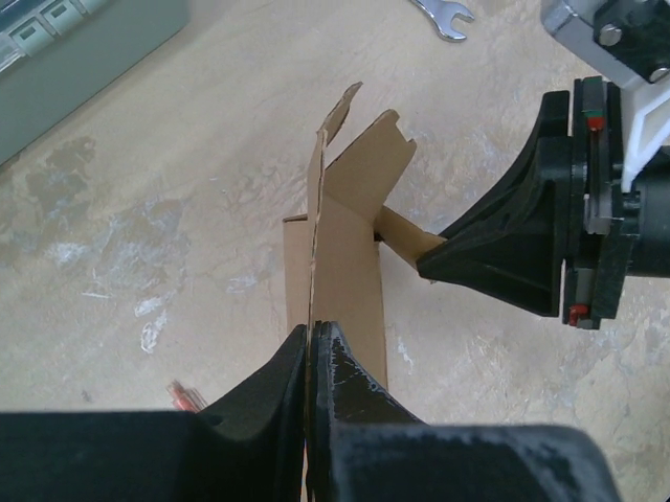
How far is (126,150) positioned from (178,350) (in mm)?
160

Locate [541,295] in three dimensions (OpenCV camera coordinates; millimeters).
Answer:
(107, 23, 230)

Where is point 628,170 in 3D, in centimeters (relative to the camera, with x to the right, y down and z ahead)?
(10.3, -2.8, 15.5)

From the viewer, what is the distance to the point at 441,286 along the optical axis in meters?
0.356

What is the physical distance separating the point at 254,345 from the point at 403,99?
9.09 inches

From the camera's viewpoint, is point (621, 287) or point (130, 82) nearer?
point (621, 287)

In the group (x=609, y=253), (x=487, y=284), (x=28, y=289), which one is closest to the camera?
(x=609, y=253)

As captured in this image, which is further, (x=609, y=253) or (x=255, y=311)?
(x=255, y=311)

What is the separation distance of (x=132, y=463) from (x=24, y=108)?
0.346 m

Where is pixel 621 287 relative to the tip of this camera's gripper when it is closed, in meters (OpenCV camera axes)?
(0.125, -0.011, 0.036)

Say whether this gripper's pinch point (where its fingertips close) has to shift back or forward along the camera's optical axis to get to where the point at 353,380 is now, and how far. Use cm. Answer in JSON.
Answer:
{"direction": "back", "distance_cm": 5.4}

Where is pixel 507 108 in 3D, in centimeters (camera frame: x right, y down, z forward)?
(14.6, -12.1, 37.7)

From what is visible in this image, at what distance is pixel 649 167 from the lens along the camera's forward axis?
17.4 centimetres

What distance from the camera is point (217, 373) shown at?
337mm

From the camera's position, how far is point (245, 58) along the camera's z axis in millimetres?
366

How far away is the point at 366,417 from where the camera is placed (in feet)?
0.249

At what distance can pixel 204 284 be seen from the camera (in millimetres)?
344

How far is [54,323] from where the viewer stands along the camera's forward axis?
333 mm

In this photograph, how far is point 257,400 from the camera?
8.3cm

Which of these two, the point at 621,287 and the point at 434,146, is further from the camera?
the point at 434,146

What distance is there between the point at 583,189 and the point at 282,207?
232 millimetres

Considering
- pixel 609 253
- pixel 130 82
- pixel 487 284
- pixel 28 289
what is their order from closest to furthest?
pixel 609 253 → pixel 487 284 → pixel 28 289 → pixel 130 82

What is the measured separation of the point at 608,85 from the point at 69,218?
0.355m

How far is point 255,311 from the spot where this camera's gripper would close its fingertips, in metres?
0.205

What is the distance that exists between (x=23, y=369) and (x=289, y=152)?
0.255m

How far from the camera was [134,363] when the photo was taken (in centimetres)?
33.4

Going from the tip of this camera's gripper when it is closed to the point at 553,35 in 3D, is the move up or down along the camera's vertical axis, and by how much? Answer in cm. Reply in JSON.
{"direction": "up", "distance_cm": 9.1}
